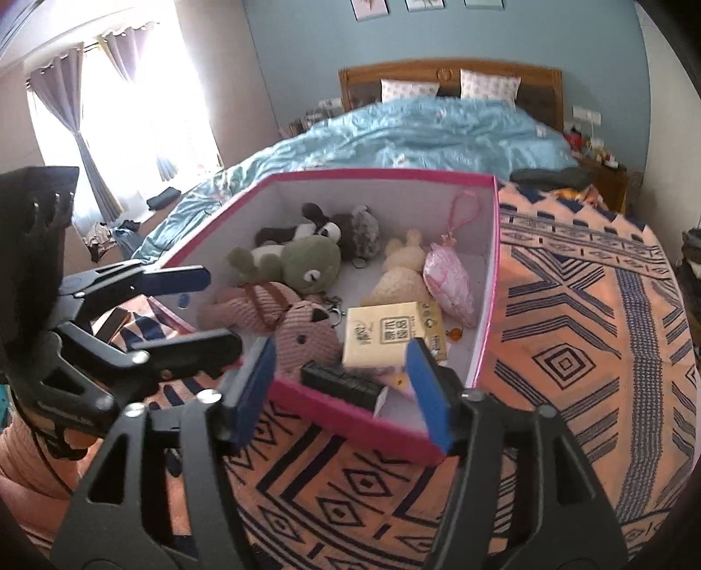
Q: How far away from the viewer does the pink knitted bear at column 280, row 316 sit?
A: 22.4 centimetres
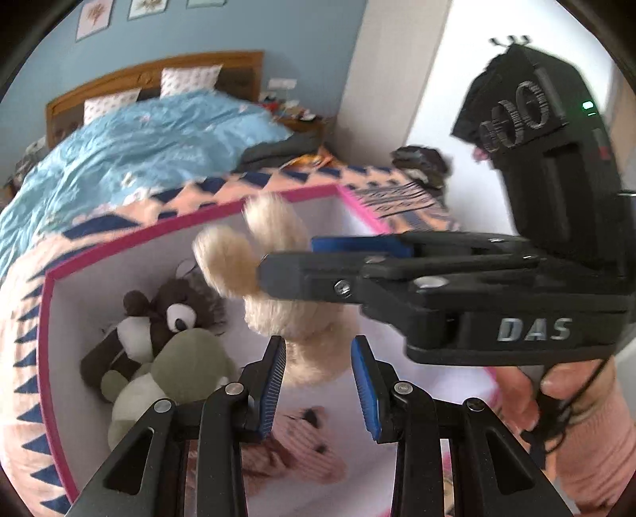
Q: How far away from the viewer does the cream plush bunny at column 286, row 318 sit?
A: 11.2 centimetres
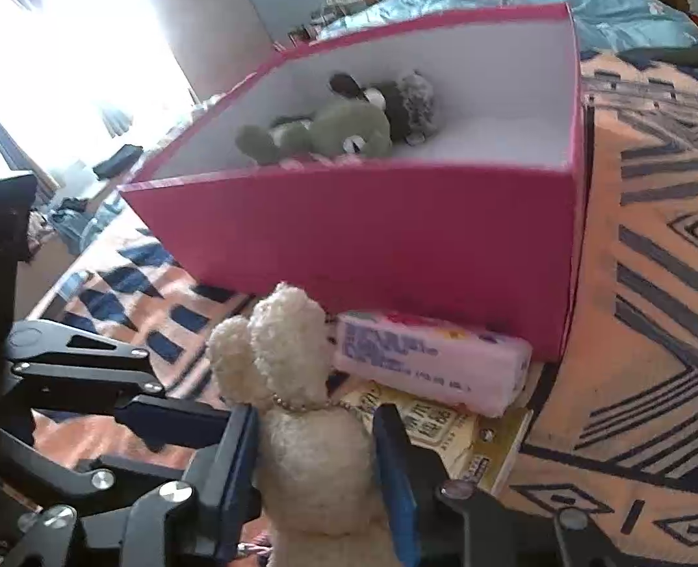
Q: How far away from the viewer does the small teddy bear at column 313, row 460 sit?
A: 9.8 centimetres
